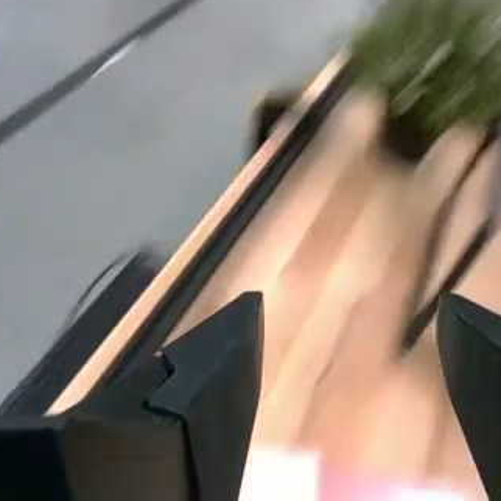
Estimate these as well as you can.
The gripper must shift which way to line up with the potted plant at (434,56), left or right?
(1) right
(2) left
(1) right
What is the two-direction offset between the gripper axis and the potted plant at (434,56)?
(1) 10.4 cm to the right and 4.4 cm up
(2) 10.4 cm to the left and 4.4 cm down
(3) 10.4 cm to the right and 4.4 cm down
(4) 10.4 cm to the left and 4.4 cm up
(1) 10.4 cm to the right and 4.4 cm up
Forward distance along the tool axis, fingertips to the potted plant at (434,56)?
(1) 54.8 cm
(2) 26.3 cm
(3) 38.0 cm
(3) 38.0 cm
